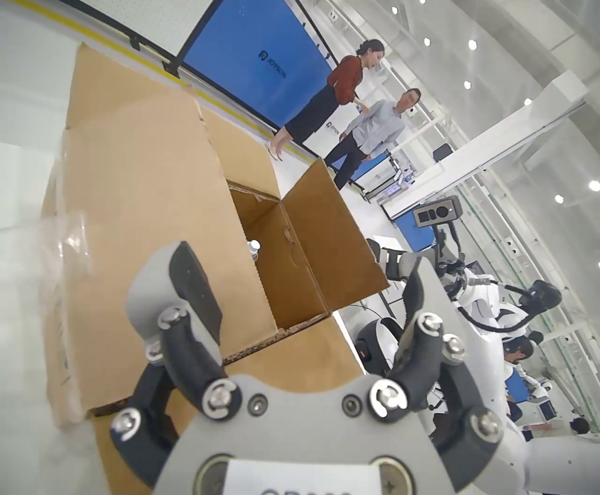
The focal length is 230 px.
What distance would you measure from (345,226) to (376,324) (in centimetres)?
177.4

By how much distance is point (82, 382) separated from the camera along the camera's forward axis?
11.8cm

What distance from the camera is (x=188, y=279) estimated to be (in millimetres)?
94

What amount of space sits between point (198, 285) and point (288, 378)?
17.5 cm

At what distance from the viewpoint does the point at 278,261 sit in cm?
42.6

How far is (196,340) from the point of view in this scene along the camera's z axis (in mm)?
72

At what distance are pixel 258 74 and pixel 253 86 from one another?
128mm

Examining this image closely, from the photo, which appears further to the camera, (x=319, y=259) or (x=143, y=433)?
(x=319, y=259)

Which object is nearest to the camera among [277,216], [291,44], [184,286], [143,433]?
[143,433]

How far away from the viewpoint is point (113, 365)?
0.427 ft

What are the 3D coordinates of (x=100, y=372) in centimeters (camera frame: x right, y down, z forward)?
(-12.3, 7.4, 12.5)

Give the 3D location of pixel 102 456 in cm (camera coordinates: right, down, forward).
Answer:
(-11.1, 11.4, 10.8)

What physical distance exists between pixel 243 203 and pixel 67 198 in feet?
0.814

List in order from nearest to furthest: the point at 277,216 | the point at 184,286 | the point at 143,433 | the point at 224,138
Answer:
the point at 143,433 < the point at 184,286 < the point at 224,138 < the point at 277,216

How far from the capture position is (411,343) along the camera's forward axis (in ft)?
0.260

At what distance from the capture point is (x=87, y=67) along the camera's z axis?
0.204 metres

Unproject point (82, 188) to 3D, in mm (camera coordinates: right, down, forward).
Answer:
(-175, -46, 165)

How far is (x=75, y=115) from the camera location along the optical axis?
184 mm

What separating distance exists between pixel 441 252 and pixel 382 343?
5.597 ft

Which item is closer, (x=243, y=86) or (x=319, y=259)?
(x=319, y=259)

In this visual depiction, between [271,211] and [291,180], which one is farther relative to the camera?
[291,180]

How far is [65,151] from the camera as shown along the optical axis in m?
0.168

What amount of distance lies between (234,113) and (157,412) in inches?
111.97
